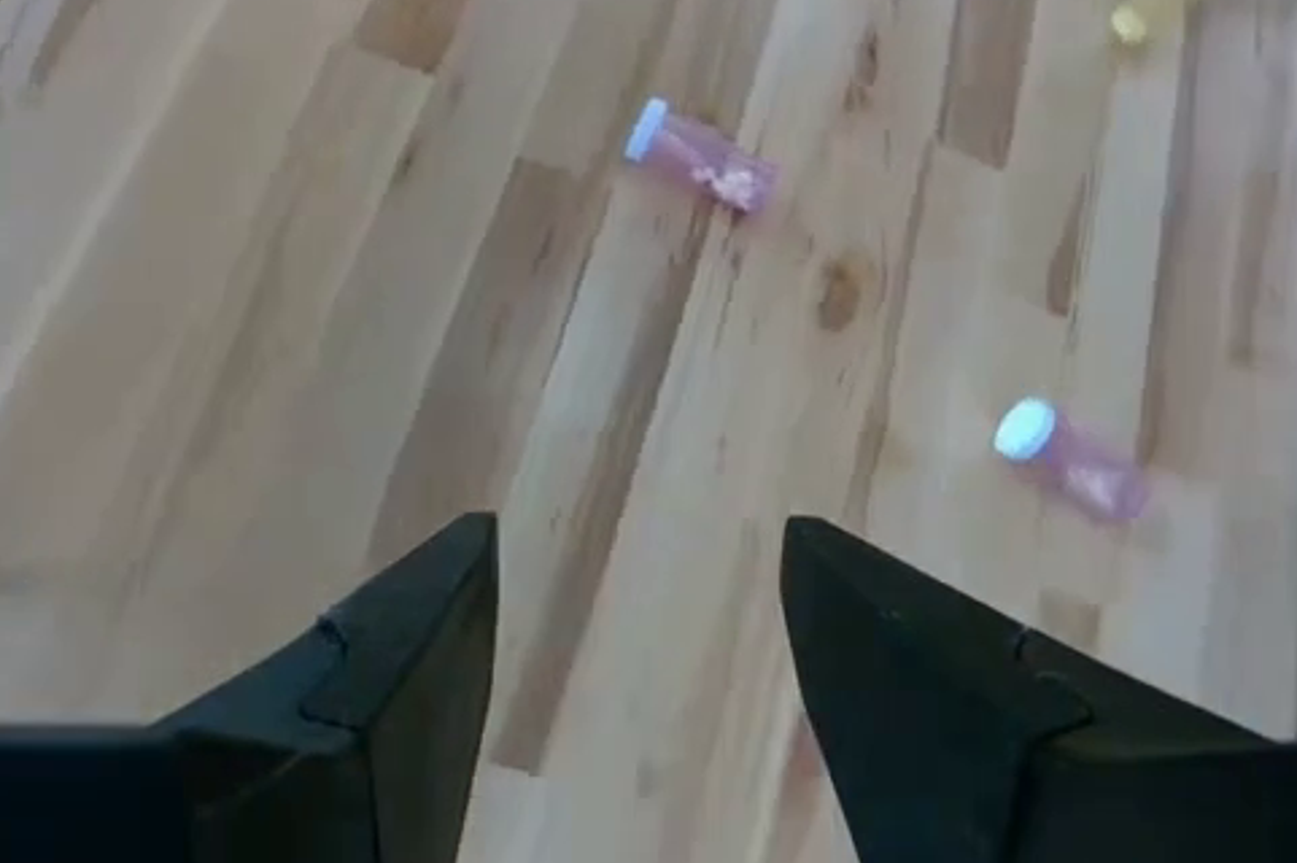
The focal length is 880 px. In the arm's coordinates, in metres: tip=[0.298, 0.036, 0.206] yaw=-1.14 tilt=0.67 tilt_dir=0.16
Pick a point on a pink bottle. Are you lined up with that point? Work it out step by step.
Pink bottle: at (683, 146)
Where the gripper would land if lowered vertically: (482, 631)
Error right in the image ≈ 0.078 m
Error up in the image ≈ 0.203 m
Image right, in the arm's axes = (cos(yaw), sin(yaw)) = (cos(-1.14), sin(-1.14)) = (0.418, -0.909)
Image up, in the arm's axes = (-sin(yaw), cos(yaw)) = (0.909, 0.418)
Move = error right · image right + error up · image up = 0.078 · (0.418, -0.909) + 0.203 · (0.909, 0.418) = (0.217, 0.014) m
New position = tip + move = (0.298, 0.036) + (0.217, 0.014) = (0.515, 0.050) m
Distance to move = √(0.217² + 0.014²) = 0.217 m
Lined up (within 0.02 m)? 0.217 ≥ 0.02, so no
